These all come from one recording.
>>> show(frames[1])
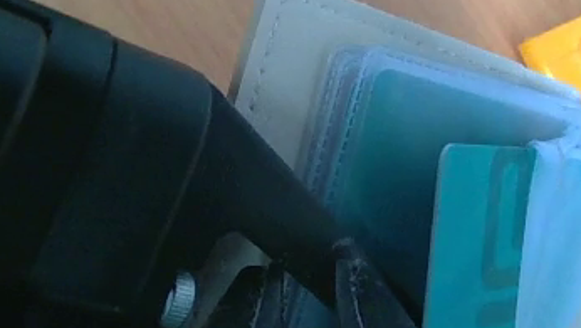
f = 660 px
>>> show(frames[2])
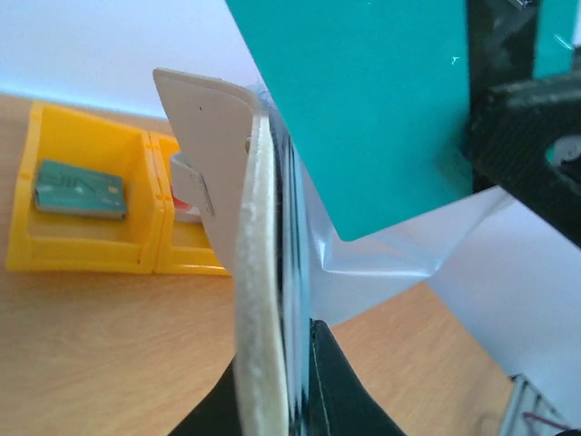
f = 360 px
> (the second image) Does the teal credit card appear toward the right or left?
left
